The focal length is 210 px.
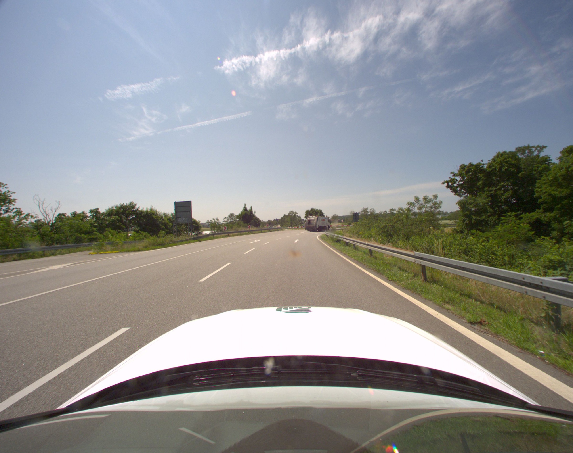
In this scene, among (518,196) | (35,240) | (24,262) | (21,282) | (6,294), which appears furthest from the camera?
(518,196)

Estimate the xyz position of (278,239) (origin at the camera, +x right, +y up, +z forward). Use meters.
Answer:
(-1.33, -1.59, 23.65)

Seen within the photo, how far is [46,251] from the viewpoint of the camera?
16439 mm

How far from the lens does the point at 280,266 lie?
26.5 ft

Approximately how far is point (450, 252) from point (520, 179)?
128 feet

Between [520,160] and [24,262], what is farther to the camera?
[520,160]

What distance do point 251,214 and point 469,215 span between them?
43961 mm

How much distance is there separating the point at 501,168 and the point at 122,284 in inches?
1862

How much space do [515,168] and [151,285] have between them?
1888 inches

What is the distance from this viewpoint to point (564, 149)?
20.7 meters

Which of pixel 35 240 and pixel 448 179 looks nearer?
pixel 35 240

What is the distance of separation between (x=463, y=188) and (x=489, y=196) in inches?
154

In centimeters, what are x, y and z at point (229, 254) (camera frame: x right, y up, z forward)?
(-330, -158, 1159)

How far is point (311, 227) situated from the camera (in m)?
47.9

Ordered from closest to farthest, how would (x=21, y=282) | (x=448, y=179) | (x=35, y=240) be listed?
(x=21, y=282)
(x=35, y=240)
(x=448, y=179)

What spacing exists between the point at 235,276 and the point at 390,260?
633 centimetres

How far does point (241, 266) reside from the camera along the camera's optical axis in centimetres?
820

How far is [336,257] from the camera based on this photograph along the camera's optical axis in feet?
33.1

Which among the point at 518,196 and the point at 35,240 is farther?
the point at 518,196

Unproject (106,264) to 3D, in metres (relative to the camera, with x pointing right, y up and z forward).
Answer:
(-8.12, -1.72, 9.43)

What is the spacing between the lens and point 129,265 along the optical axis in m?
8.74

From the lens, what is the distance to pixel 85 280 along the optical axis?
6288mm

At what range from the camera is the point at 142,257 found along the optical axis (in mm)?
11471
